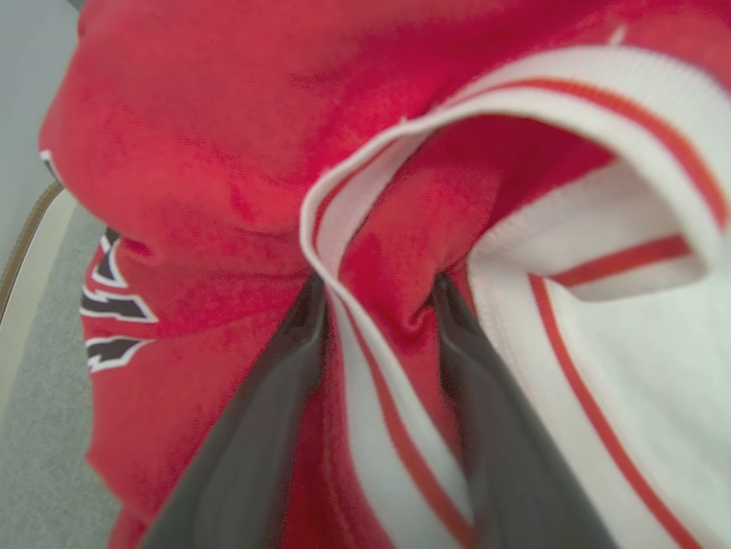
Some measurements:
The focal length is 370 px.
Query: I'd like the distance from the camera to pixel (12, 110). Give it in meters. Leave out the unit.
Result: 0.370
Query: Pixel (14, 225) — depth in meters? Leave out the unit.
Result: 0.394
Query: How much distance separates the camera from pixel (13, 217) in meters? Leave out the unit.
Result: 0.391
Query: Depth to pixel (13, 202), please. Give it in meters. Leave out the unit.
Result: 0.389
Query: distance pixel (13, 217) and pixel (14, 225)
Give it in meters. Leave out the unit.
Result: 0.009
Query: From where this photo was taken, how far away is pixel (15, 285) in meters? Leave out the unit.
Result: 0.395
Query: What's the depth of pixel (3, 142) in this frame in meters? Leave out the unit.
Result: 0.367
